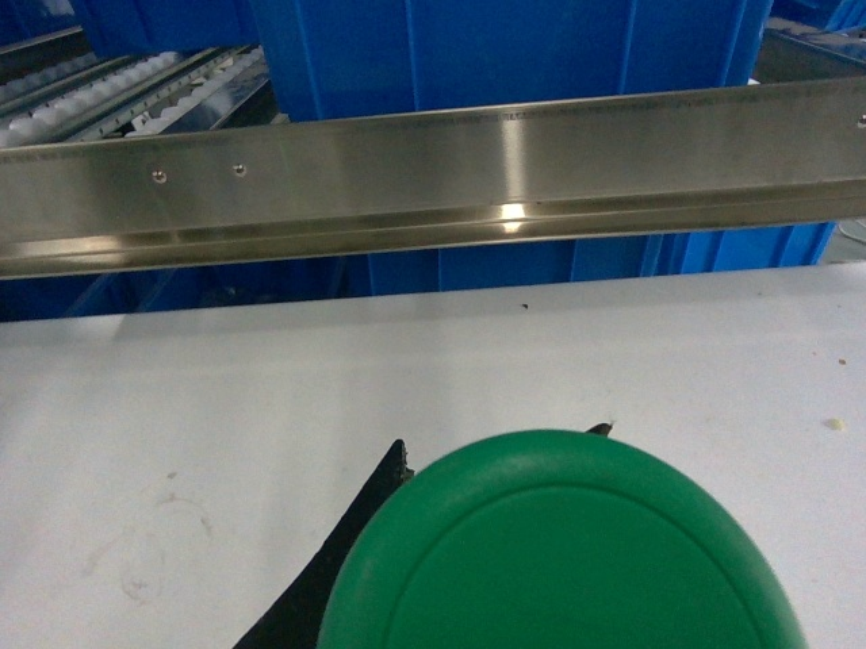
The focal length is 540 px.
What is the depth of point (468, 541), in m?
0.07
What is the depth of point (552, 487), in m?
0.08
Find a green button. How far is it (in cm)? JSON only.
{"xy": [567, 556], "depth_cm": 7.2}
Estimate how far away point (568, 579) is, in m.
0.07
